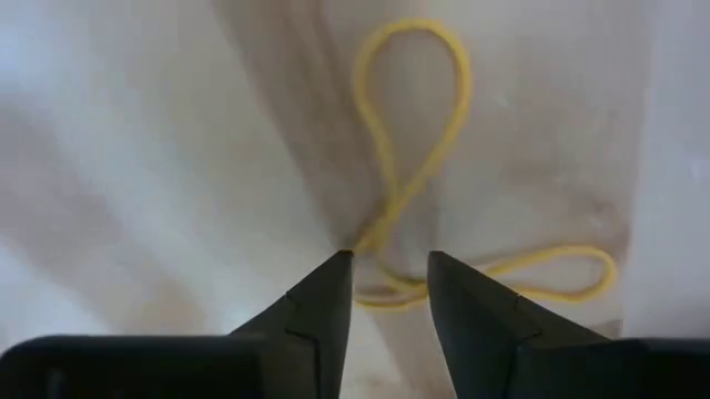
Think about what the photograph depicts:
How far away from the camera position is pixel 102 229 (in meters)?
0.109

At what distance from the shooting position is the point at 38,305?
127 millimetres

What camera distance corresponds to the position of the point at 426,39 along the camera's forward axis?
0.081 m

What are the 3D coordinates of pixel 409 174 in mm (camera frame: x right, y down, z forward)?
(15, -8, 100)

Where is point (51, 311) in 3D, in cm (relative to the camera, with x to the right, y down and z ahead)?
(-11.0, 4.0, 12.9)

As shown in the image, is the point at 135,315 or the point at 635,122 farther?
the point at 135,315

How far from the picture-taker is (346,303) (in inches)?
3.46

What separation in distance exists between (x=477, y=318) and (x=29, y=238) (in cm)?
13.2

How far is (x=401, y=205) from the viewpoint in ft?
0.346

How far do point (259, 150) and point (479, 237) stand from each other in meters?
0.071

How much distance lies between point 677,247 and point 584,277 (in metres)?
0.029

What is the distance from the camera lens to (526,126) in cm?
9.3

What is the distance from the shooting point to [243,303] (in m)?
0.127

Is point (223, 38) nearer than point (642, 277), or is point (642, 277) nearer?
point (223, 38)

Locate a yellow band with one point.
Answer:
(413,155)

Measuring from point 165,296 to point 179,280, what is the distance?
0.010 meters

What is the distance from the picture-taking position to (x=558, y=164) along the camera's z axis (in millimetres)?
99

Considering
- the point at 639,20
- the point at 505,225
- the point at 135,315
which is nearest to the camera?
the point at 639,20
